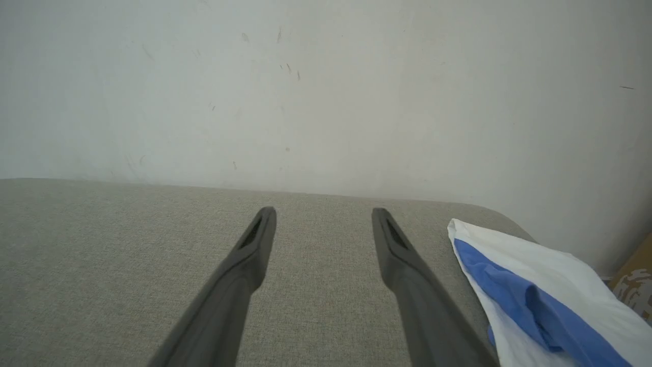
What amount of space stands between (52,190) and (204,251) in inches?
14.52

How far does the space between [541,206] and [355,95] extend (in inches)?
20.04

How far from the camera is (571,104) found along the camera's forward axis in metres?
0.466

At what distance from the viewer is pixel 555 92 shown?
1.502 feet

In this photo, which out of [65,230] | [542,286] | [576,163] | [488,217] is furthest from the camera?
[576,163]

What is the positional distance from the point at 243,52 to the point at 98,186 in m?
0.352

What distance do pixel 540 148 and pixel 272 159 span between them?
56.5 cm

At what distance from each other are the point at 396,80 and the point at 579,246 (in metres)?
0.654

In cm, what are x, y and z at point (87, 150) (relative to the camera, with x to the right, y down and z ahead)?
(-54.7, -7.3, 56.4)

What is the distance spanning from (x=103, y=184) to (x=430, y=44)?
2.089ft

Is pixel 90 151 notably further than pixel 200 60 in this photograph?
Yes

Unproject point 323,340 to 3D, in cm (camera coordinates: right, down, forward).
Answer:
(0.0, 12.8, 20.1)

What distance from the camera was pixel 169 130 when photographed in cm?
53.4

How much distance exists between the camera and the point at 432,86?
46.8 cm

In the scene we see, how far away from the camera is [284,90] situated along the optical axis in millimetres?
485

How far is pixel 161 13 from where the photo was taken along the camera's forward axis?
43.2 centimetres

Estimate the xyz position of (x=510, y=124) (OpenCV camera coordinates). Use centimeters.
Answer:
(37.1, -11.4, 49.1)

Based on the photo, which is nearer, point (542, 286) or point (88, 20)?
point (542, 286)

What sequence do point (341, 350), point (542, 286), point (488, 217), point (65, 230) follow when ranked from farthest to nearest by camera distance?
point (488, 217), point (65, 230), point (542, 286), point (341, 350)

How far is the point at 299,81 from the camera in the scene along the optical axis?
1.564ft

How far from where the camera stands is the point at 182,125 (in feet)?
1.728

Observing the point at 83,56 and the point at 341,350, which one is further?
the point at 83,56

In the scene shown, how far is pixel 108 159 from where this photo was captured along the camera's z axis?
0.573 m
